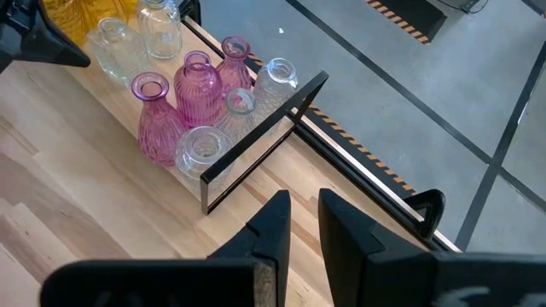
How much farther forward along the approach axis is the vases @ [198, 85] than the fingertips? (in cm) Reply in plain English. The axial distance from the jaws to the vases @ [198, 85] is 24.6 cm.
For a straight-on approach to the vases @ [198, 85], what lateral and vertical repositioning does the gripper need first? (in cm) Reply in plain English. The alignment correction needed for the vases @ [198, 85] in the gripper's frame is 10.8 cm left and 1.5 cm up.
